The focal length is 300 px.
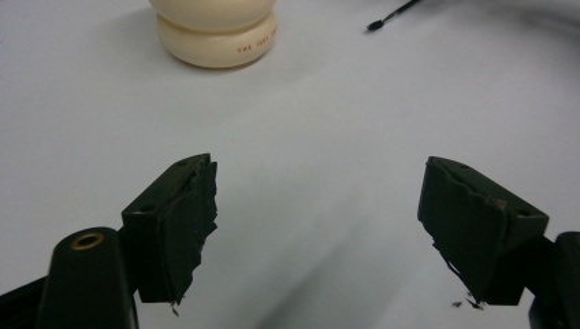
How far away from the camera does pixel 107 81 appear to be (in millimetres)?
235

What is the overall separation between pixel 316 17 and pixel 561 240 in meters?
0.304

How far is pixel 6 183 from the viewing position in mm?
178

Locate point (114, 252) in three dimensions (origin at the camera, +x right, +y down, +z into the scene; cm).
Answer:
(-3.6, 1.8, 6.0)

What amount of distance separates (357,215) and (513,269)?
0.116 m

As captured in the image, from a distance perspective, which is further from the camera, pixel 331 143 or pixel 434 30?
pixel 434 30

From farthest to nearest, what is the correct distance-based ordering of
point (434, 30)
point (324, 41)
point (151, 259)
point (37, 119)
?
point (434, 30) > point (324, 41) > point (37, 119) > point (151, 259)

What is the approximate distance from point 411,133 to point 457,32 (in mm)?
173

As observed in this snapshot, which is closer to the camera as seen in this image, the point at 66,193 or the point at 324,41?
the point at 66,193

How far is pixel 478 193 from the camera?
2.93 inches

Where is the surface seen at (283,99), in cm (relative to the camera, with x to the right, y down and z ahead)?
(-0.5, -5.2, 23.7)

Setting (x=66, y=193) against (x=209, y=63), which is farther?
(x=209, y=63)

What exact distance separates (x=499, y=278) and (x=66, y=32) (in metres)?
0.353

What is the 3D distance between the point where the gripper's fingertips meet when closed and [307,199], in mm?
76

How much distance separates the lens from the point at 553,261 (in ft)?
0.207

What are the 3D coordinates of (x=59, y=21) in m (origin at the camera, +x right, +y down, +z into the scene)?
(-0.216, -0.134, 0.275)

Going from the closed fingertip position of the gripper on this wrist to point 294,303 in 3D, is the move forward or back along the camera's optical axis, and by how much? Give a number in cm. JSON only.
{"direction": "forward", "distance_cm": 3.9}

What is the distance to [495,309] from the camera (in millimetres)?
158

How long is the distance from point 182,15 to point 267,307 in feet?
0.649

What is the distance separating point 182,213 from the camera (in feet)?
0.244

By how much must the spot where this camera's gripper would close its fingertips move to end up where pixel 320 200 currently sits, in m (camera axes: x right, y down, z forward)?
(0.010, 0.015, 0.075)

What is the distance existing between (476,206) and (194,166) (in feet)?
0.254

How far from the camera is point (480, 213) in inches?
2.86

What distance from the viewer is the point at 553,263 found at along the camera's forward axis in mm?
63

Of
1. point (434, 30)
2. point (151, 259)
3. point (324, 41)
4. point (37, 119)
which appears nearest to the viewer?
point (151, 259)

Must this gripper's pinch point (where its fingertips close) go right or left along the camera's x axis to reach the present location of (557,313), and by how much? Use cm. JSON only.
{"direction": "right", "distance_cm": 4.4}

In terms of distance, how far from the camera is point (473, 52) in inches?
11.68
